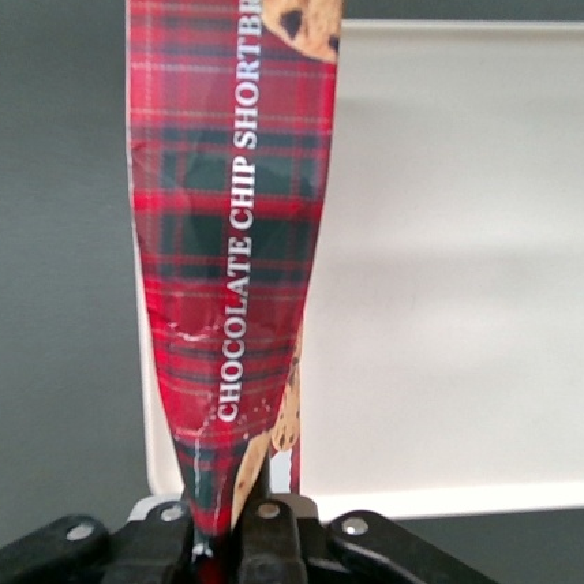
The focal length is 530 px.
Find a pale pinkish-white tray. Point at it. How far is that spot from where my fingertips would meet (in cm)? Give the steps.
Where the fingertips would meet: at (227, 463), depth ~ 16.3 cm
Pale pinkish-white tray: at (508, 261), depth ~ 29.2 cm
Forward = object depth - fingertip depth = 29.2 - 16.3 = 12.9 cm
Right of the fingertips ~ 14.6 cm
Down from the fingertips ~ -7.0 cm
Total distance = sqrt(forward**2 + right**2 + down**2) = sqrt(12.9**2 + 14.6**2 + (-7.0)**2) = 20.7 cm
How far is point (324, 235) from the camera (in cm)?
28.3
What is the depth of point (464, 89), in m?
0.276
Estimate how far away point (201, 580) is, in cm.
11.3
